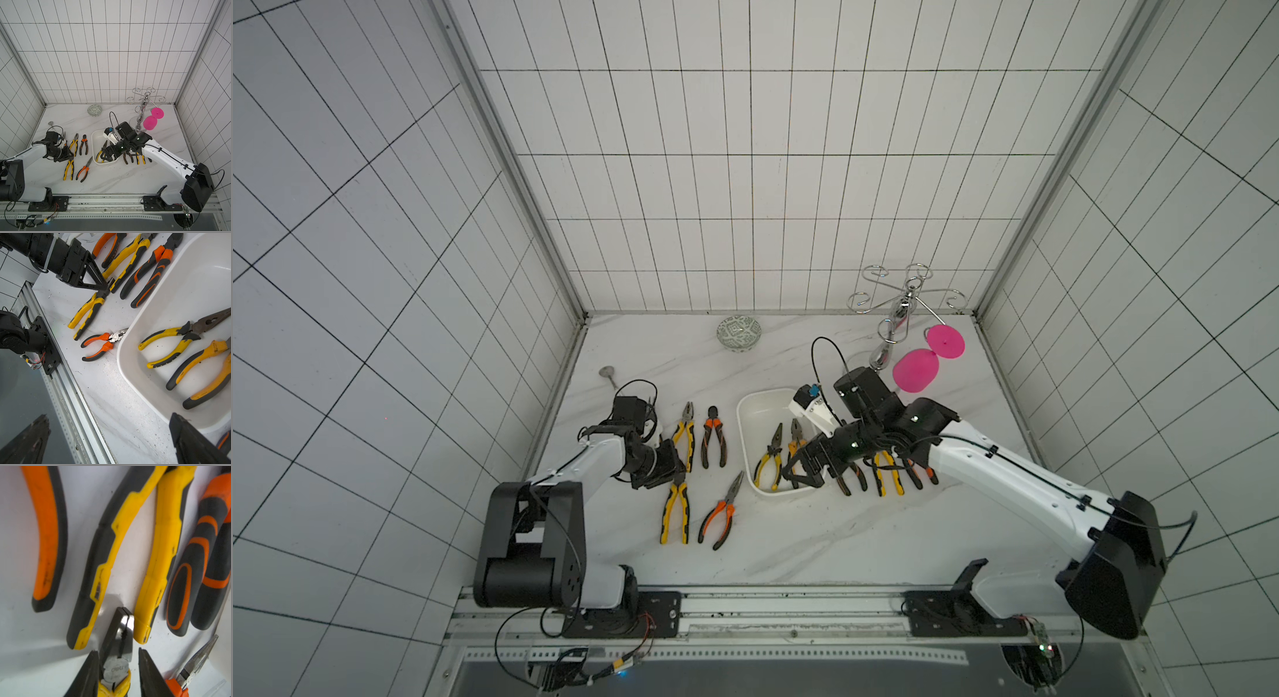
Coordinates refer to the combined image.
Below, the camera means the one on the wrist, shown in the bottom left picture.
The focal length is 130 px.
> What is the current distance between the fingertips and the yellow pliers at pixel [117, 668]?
0.8 cm.
